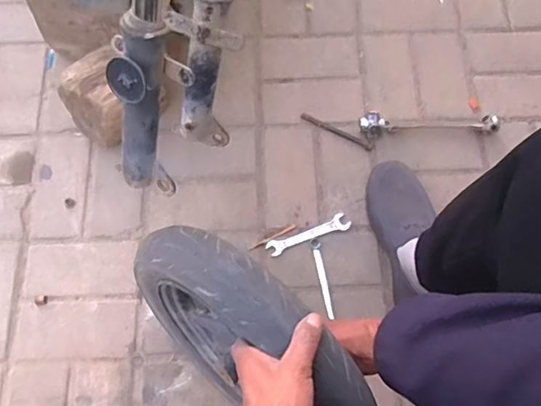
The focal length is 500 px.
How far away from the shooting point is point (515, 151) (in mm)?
420

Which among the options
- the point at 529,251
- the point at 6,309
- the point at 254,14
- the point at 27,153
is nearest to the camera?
the point at 529,251

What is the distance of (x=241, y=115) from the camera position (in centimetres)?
96.5

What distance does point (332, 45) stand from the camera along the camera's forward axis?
1014mm

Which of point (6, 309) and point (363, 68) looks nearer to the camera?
point (6, 309)

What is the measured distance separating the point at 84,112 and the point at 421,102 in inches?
24.53

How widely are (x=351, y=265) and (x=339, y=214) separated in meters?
0.09

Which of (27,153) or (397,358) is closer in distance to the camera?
(397,358)

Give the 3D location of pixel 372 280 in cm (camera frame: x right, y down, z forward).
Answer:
(17.3, 13.1, 85.2)

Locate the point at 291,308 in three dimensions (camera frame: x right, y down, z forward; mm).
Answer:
(20, 99, 468)

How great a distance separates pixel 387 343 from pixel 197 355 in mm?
363

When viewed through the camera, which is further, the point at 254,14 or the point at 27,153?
the point at 254,14

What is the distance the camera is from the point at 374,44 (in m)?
1.01

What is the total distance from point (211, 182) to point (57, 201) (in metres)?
0.28

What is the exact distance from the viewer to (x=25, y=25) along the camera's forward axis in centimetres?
101.6

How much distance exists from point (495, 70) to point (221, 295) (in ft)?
2.58

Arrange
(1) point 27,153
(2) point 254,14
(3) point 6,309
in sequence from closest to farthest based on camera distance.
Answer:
(3) point 6,309, (1) point 27,153, (2) point 254,14

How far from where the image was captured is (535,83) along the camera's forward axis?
0.97 m

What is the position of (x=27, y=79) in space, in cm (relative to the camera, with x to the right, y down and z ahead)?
(-47.0, -23.9, 97.4)

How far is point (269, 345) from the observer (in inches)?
18.01

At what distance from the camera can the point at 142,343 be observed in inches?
32.22

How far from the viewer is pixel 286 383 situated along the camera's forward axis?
0.41m

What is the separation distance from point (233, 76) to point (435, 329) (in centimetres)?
71.7
